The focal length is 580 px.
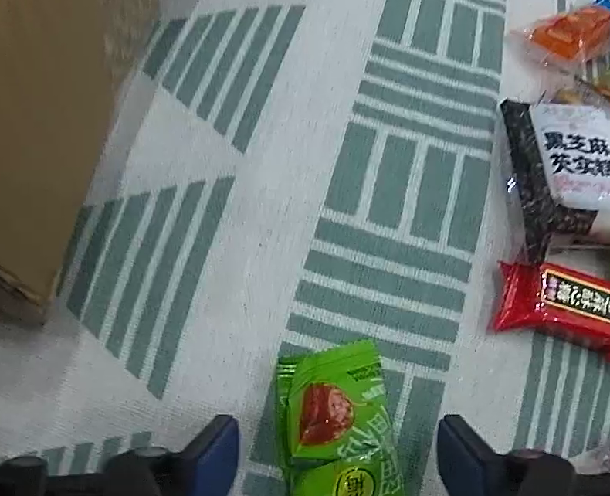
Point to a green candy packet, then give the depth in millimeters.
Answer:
(338, 455), 133 millimeters

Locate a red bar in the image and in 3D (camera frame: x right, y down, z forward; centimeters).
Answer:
[577, 312], at (8.8, 2.0, 17.0)

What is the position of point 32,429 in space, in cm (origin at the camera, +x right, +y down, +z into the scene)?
(-7.9, 5.0, 14.5)

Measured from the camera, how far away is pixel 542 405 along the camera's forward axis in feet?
0.565

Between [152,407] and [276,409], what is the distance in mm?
35

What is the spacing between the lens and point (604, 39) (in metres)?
0.219

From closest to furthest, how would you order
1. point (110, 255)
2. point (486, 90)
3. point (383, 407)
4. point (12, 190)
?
point (12, 190) → point (383, 407) → point (110, 255) → point (486, 90)

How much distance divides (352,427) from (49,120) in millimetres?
101

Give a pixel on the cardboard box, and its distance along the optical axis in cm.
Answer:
[37,100], 10.6 cm

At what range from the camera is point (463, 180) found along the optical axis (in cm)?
19.3

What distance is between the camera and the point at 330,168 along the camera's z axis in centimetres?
18.7

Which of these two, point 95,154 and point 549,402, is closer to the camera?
point 95,154

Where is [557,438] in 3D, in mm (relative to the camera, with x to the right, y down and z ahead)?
(84, 62, 170)

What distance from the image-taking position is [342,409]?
0.460 feet

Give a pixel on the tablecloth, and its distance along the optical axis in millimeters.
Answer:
(423,7), 223 millimeters

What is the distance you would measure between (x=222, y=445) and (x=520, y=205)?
0.418ft

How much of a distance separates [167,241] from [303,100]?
0.223ft

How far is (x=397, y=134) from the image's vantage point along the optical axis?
0.196 metres

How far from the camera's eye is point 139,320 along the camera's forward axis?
0.160 metres

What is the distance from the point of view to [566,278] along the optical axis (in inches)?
6.77

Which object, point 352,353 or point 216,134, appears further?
point 216,134
